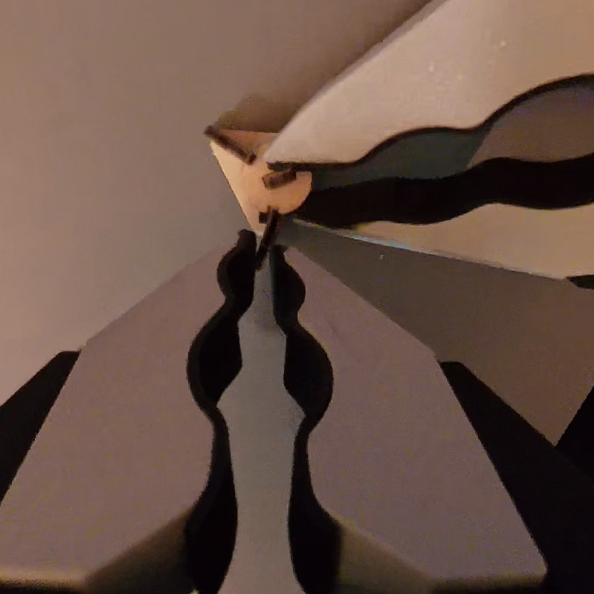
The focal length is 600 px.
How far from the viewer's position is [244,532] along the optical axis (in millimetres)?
182

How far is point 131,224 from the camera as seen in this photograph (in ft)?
0.50

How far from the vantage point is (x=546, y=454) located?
3.17 inches

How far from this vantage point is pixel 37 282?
15.1 cm

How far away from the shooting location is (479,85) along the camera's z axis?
0.354ft

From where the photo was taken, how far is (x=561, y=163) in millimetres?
129
